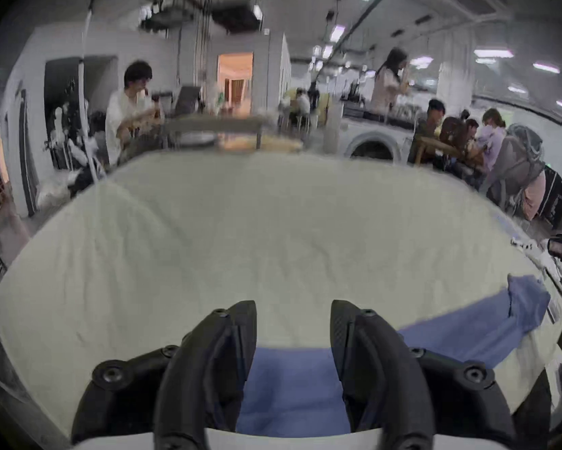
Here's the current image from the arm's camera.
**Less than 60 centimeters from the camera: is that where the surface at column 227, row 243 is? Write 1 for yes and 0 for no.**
1

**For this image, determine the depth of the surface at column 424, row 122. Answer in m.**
~1.198 meters

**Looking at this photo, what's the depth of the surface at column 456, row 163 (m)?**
~1.124 meters

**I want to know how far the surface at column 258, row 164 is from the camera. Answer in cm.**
~73.2 centimeters

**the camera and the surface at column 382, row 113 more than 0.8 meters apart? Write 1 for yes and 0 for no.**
1

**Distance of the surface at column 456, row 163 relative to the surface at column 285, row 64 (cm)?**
~596.4 centimeters

